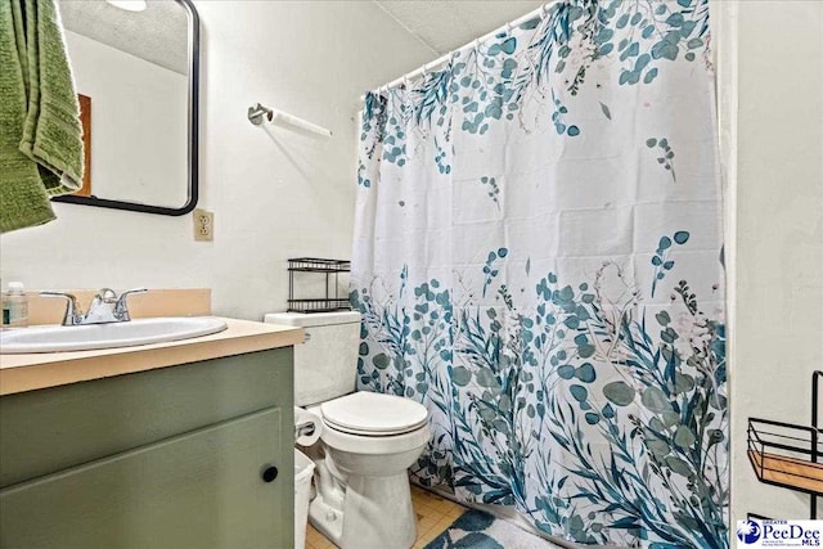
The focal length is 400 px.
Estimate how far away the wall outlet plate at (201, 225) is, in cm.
142.0
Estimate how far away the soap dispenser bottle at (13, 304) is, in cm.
98.2
